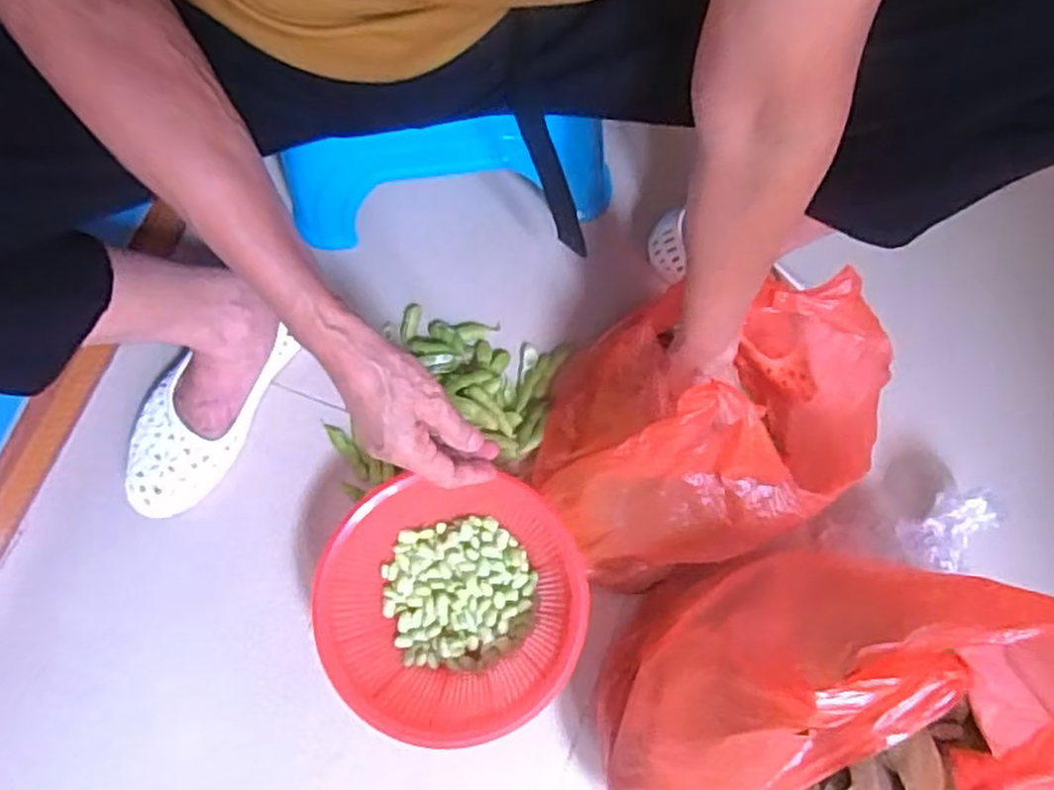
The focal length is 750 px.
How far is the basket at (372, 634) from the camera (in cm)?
57.5
